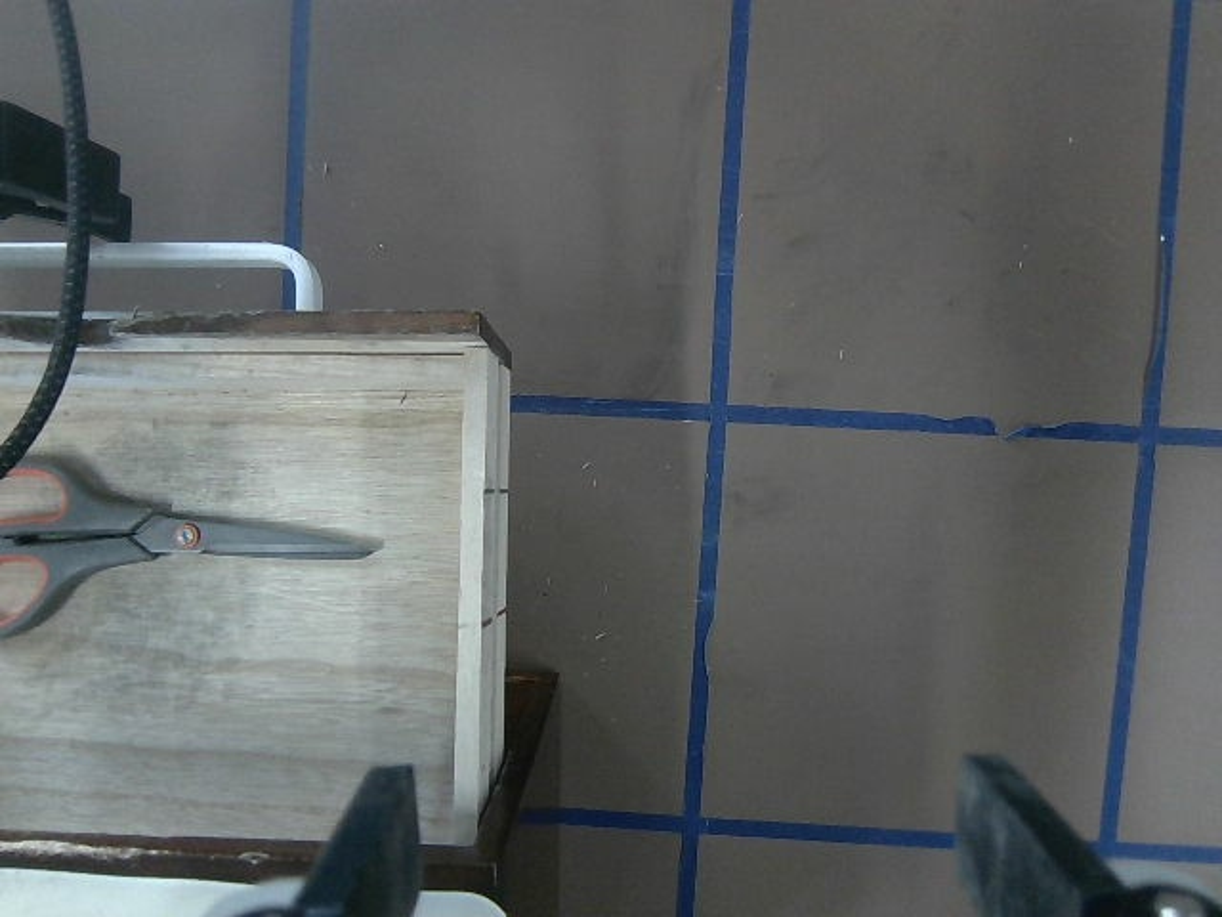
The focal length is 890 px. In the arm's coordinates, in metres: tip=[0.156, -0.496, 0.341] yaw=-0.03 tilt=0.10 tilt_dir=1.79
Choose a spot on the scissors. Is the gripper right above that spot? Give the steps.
Scissors: pixel (65, 530)
Spot straight below the gripper: (658, 560)
Error right in the picture: about -0.258 m
Error up in the picture: about 0.033 m
Picture right, in the arm's axes = (cos(yaw), sin(yaw)) = (cos(-0.03), sin(-0.03)) = (1.000, -0.030)
Picture up, in the arm's axes = (-sin(yaw), cos(yaw)) = (0.030, 1.000)
Move = error right * picture right + error up * picture up = -0.258 * (1.000, -0.030) + 0.033 * (0.030, 1.000) = (-0.257, 0.041) m
Target = tip + move = (0.156, -0.496) + (-0.257, 0.041) = (-0.101, -0.455) m
Length of the move = sqrt((-0.257)^2 + 0.041^2) = 0.260 m
Lined up (within 0.02 m)? 0.260 >= 0.02, so no
